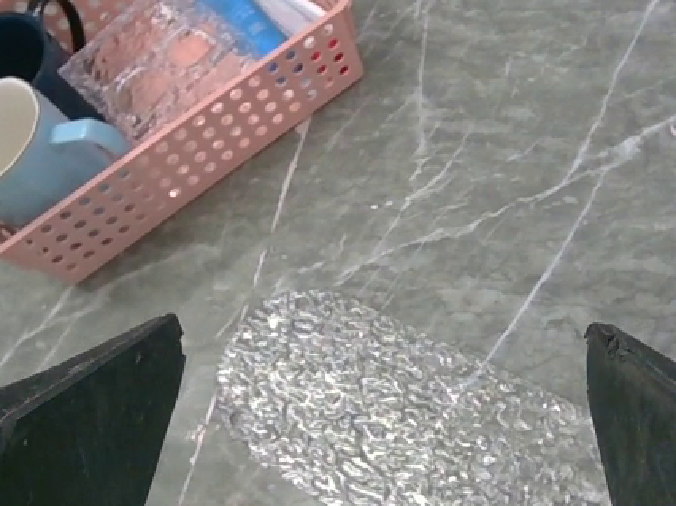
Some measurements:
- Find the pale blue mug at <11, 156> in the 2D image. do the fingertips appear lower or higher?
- Lower.
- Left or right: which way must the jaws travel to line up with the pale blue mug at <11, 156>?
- Left.
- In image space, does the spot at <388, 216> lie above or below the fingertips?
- Above.
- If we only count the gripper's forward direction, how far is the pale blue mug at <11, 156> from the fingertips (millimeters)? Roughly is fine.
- About 226 mm.
